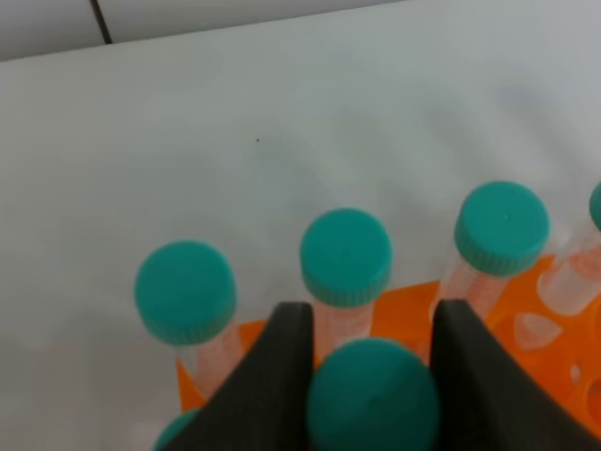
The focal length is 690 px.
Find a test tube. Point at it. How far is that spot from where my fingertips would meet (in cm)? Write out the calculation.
Where the fingertips would meet: at (373, 350), depth ≈ 12.4 cm
Test tube: at (374, 401), depth ≈ 10.0 cm
Ahead = object depth - fingertip depth = 10.0 - 12.4 = -2.4 cm
Right of the fingertips ≈ -0.1 cm
Down from the fingertips ≈ 0.2 cm
Distance = √(ahead² + right² + down²) = √((-2.4)² + (-0.1)² + 0.2²) = 2.4 cm
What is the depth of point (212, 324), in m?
0.143
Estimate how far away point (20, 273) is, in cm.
26.4
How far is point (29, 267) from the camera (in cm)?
26.5
